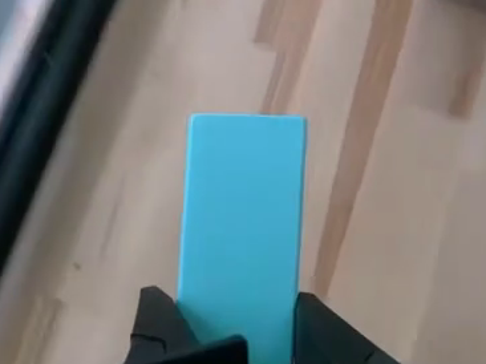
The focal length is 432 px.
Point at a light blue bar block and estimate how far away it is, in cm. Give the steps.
Pixel: (243, 227)
Endpoints: (179, 236), (300, 244)
Apparent size = sqrt((300 - 179)**2 + (244 - 236)**2) = 121 px
Physical size ~ 2.7 cm
Depth = focal length * physical size / apparent size = 432 * 2.7 / 121 = 9.6 cm
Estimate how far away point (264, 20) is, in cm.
21.1
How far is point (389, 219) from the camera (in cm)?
19.8
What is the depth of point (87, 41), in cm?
20.1
